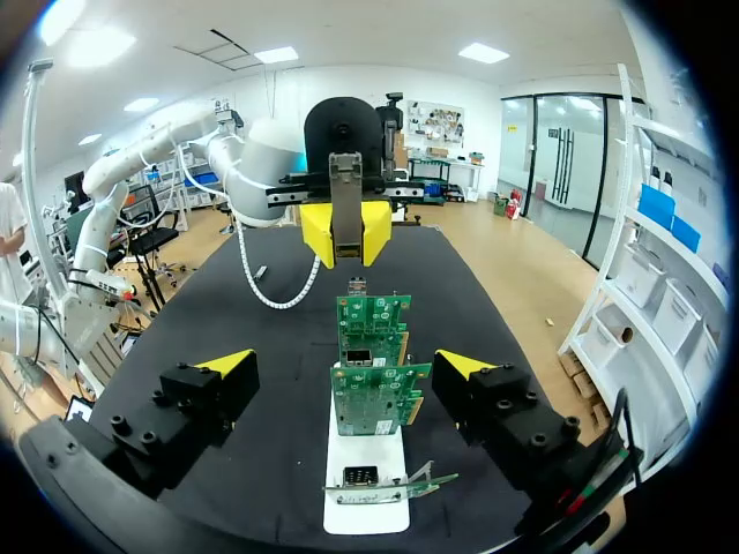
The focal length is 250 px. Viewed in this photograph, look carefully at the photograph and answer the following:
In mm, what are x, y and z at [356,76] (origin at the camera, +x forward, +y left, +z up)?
(3068, -35, 3130)

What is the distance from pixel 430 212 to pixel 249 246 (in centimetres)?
309.2

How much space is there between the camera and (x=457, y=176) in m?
3.919

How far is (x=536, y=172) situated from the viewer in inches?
120.46

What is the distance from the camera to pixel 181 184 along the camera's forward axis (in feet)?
11.052

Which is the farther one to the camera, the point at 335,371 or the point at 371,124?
the point at 371,124

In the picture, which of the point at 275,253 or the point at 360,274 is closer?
the point at 360,274

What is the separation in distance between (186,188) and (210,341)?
4965 mm

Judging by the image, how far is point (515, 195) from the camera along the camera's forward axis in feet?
10.889

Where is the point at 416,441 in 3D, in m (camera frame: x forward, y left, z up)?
(0.213, -0.069, -0.191)

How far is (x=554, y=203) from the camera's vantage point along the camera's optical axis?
9.046 ft

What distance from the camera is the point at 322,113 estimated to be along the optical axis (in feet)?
0.571

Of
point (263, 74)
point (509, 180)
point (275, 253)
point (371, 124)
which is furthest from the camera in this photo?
point (509, 180)

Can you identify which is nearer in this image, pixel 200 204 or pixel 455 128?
pixel 455 128

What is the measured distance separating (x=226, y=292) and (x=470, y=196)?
14.592 ft

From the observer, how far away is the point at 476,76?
290.9 centimetres

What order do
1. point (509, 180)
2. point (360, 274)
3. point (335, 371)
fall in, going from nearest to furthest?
point (335, 371)
point (360, 274)
point (509, 180)

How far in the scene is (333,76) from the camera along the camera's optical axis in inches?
120.29

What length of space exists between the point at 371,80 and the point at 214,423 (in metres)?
4.378

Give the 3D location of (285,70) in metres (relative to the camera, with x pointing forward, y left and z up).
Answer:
(2.945, 1.135, 3.293)

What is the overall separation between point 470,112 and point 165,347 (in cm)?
487.8

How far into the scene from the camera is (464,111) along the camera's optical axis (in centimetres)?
334.8

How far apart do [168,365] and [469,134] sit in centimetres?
481.0
